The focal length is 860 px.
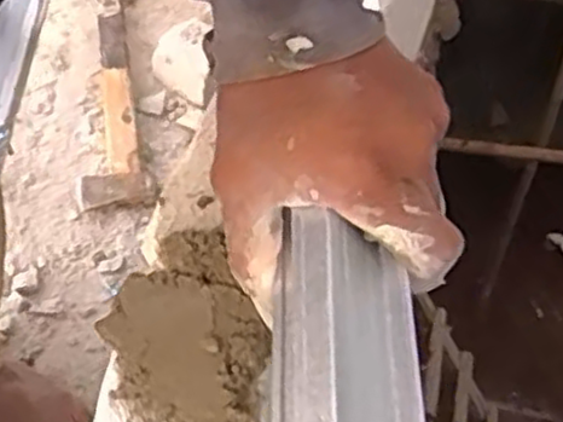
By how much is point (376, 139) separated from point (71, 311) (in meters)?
0.672

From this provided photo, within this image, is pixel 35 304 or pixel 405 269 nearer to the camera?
pixel 405 269

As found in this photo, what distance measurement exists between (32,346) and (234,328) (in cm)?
55.9

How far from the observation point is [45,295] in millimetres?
918

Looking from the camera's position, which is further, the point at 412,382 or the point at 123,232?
the point at 123,232

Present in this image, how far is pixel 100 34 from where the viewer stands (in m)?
1.117

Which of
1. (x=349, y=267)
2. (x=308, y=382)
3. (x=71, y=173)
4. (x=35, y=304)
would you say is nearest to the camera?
(x=308, y=382)

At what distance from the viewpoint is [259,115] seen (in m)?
0.312

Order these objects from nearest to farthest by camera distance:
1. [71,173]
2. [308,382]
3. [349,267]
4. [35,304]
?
[308,382] < [349,267] < [35,304] < [71,173]

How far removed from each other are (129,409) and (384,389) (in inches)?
5.36

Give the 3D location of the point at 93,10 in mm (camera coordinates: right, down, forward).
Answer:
(-250, -266, 1135)

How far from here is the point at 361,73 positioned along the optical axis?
31.1cm

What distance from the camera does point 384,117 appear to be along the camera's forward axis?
305 millimetres

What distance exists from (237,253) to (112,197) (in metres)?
0.666

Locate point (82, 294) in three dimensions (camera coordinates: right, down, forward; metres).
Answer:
(-0.211, 0.088, 0.921)

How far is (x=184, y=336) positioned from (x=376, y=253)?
114mm

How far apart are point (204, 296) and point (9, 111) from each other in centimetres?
20.8

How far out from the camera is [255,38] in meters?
0.309

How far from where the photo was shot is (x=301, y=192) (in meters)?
0.306

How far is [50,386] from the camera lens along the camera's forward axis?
834mm

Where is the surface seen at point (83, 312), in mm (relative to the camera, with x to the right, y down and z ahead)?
(-207, 106, 910)

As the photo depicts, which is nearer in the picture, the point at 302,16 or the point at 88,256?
the point at 302,16

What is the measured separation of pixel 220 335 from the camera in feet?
1.278
